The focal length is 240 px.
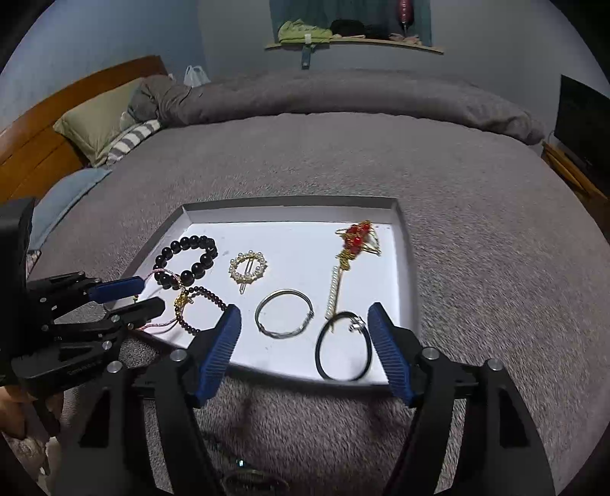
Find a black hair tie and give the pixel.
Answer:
[342,347]

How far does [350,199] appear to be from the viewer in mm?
248

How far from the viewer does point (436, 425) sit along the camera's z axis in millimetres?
43

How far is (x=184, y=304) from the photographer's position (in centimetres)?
21.2

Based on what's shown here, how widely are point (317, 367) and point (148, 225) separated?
34.9 centimetres

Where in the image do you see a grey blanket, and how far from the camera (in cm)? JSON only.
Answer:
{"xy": [475, 248], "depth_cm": 21.3}

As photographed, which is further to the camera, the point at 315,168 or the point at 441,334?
the point at 315,168

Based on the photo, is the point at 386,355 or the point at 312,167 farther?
the point at 312,167

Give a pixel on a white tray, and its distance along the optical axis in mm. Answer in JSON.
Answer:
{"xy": [289, 235], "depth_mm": 266}

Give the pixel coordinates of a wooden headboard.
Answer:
(37, 141)

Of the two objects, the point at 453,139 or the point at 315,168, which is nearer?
the point at 315,168

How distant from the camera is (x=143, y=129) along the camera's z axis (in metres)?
0.816

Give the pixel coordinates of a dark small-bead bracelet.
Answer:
(198,310)

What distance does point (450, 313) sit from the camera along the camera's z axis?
0.547ft

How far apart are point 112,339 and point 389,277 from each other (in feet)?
0.745

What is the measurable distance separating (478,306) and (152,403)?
0.299 metres

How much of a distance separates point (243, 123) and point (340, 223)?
593mm

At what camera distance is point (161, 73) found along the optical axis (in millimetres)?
1143

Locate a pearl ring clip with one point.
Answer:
(248,269)

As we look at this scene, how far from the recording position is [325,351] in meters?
0.167

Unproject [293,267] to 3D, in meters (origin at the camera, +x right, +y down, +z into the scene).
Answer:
(-0.009, 0.017, 0.234)

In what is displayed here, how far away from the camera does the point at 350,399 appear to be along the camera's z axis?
13.4cm

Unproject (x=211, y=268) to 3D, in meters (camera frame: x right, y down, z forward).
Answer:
(-0.100, 0.020, 0.246)
